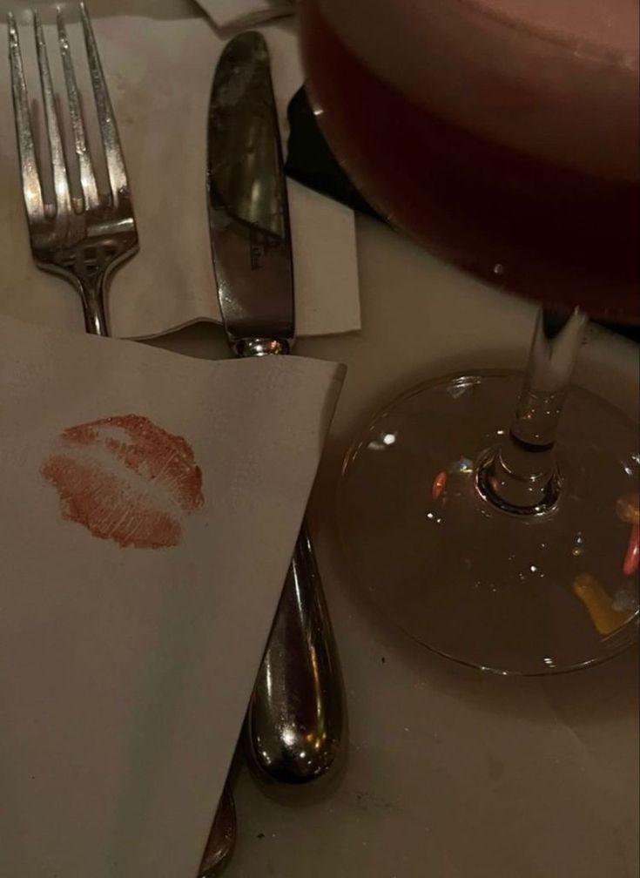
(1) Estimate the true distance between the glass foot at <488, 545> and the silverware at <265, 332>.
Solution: 8.7 centimeters
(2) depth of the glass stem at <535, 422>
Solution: It's 40.1 centimeters away.
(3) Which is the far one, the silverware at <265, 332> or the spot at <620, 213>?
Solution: The silverware at <265, 332> is farther.
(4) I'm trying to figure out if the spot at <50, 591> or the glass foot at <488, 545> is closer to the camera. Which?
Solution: I'd say the spot at <50, 591>.
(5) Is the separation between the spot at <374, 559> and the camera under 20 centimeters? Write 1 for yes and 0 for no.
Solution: 0
